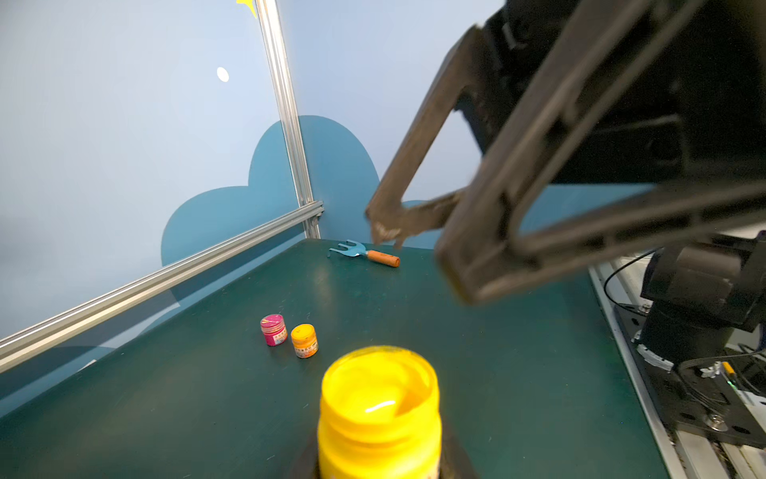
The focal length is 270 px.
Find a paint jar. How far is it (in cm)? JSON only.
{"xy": [379, 443], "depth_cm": 6.0}
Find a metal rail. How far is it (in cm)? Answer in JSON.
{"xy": [158, 283], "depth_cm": 45.2}
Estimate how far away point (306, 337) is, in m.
0.364
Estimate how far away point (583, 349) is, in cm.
34.9
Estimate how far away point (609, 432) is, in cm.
25.9
